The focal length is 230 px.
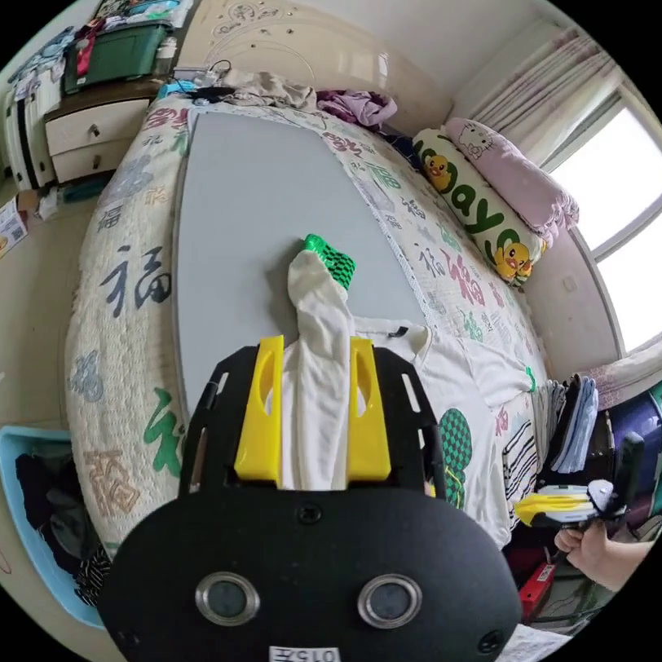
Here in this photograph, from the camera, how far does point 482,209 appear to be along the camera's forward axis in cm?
86.7

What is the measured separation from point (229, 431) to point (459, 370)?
505 mm

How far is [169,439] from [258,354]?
0.657 feet

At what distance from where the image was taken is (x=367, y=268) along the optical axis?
438mm

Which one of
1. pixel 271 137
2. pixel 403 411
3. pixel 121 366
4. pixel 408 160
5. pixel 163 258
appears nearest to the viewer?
pixel 403 411

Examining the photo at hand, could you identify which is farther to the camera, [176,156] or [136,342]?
[176,156]

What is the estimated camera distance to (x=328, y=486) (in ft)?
0.80

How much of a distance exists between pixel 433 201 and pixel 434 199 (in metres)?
0.05

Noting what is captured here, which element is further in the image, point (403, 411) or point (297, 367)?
point (297, 367)

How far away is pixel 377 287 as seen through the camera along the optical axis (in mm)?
429

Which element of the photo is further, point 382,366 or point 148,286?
point 148,286

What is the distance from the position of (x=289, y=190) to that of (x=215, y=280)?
296 millimetres

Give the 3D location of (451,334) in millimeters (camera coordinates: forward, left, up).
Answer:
(514, -292, -8)

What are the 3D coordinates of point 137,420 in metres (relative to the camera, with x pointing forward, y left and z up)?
(0.185, 0.214, -0.100)

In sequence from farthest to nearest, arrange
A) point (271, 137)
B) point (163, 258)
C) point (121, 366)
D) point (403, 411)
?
point (271, 137) > point (163, 258) > point (121, 366) > point (403, 411)

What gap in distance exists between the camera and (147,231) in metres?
0.27

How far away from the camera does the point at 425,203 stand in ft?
2.79

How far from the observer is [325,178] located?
0.53 m

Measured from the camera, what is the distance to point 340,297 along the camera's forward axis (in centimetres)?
32.8

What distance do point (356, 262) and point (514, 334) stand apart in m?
0.83

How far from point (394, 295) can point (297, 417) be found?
306 mm

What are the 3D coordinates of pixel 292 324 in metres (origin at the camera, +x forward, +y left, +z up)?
(0.311, 0.053, 0.009)

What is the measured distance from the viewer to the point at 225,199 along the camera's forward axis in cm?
34.5
